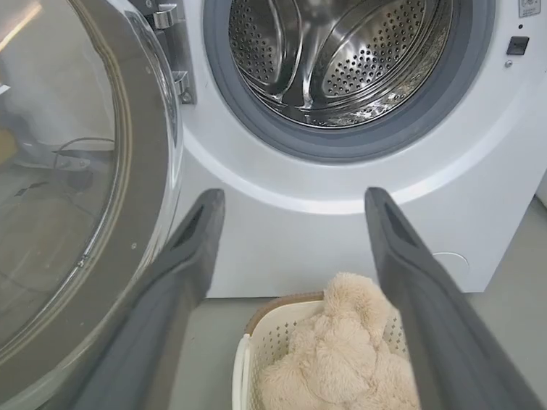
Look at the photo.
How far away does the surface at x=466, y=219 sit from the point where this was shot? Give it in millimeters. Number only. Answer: 537
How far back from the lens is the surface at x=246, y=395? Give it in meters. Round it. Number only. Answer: 0.44
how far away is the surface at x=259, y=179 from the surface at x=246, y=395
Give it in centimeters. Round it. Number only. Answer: 28
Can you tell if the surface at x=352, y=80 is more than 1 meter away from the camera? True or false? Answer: False.
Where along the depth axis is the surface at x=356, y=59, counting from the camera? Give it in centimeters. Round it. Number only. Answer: 72
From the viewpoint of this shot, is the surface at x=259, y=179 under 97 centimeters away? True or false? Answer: True.
